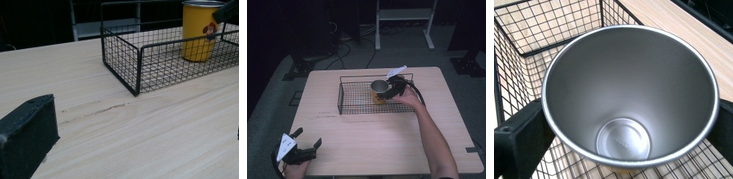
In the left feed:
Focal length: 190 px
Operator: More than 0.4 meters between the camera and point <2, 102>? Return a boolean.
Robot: false
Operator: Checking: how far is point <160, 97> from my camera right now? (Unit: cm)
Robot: 28.9 centimeters
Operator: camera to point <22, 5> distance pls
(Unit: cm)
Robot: 172.6 centimeters
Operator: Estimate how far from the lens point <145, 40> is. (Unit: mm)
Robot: 529 millimeters
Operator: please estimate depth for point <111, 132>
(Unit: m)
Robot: 0.230 meters
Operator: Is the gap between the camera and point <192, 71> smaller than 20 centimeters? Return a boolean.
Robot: false
